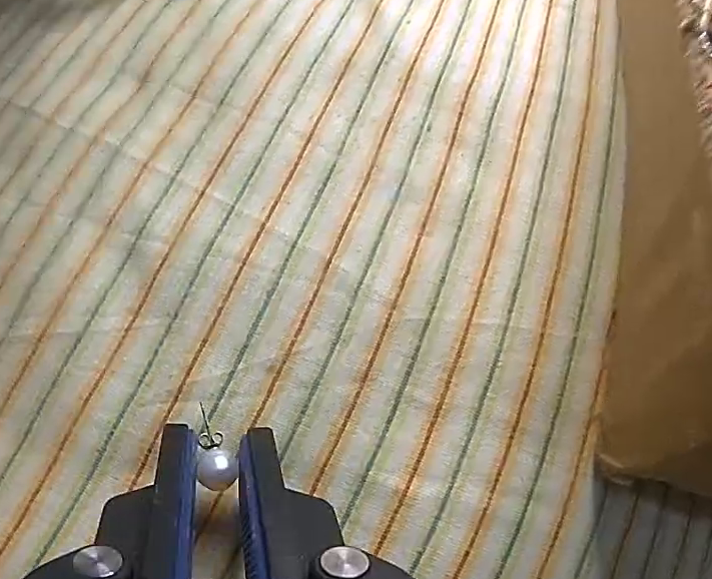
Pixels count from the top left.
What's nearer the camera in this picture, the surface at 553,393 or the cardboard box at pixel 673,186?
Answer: The cardboard box at pixel 673,186.
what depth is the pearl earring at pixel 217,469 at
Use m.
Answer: 0.120 m.
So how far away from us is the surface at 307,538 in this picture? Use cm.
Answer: 9.0 cm.
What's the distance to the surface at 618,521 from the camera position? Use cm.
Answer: 13.1 cm.
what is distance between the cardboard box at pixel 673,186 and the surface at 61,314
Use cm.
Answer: 14.5 cm.
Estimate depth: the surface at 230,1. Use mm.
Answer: 186 mm.
